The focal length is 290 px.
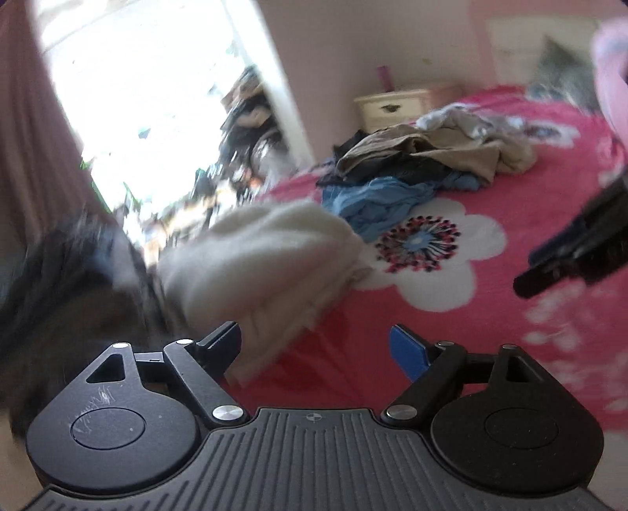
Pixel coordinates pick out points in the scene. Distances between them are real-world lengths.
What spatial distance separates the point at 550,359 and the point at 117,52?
361.4 cm

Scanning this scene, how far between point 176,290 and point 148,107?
305.6cm

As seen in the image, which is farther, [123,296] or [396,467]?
[123,296]

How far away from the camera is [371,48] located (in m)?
1.651

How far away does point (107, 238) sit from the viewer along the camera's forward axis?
31.7cm

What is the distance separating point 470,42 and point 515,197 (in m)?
1.418

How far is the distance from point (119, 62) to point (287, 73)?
2123 millimetres

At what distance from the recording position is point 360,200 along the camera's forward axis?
0.456 m

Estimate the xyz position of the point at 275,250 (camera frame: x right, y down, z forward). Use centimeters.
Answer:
(-4.3, -1.0, 30.6)

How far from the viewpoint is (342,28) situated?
1.516m

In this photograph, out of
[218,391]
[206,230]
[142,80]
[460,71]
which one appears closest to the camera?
[218,391]

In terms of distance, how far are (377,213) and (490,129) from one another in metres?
0.368

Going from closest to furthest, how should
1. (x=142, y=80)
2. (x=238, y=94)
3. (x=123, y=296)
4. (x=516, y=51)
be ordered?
1. (x=123, y=296)
2. (x=516, y=51)
3. (x=238, y=94)
4. (x=142, y=80)

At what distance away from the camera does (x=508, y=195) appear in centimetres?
40.8

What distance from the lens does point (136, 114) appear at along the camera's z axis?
2.361m

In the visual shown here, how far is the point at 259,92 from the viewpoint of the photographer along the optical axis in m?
1.782

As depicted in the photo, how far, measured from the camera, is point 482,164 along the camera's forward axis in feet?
1.572

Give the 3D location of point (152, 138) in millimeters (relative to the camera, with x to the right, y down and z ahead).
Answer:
(-1683, -1255, 2540)

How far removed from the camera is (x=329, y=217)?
13.13 inches

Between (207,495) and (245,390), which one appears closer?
(207,495)

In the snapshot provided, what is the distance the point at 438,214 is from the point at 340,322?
0.799 feet

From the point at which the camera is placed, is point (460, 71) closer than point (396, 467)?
No

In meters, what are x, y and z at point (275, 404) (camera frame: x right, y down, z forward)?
(-0.040, 0.138, 0.261)
